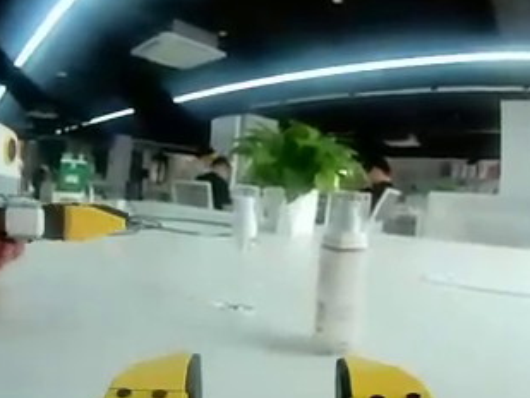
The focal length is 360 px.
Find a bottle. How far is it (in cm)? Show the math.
Location: (343, 253)
Edge pixels: (319, 271), (364, 274)
Size in pixels = √((364 - 319)² + (274 - 271)²) = 45 px
Actual size ≈ 3.2 cm
Distance from the camera = focal length × actual size / size in pixels = 360 × 3.2 / 45 = 25.6 cm
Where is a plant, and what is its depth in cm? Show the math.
Location: (297, 158)
Edge pixels: (247, 170), (347, 145)
Size in pixels = √((347 - 247)² + (170 - 145)²) = 103 px
Actual size ≈ 28.1 cm
Distance from the camera = focal length × actual size / size in pixels = 360 × 28.1 / 103 = 98.2 cm
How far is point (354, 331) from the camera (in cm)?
25.5
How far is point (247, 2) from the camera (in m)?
3.158
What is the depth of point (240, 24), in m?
3.548
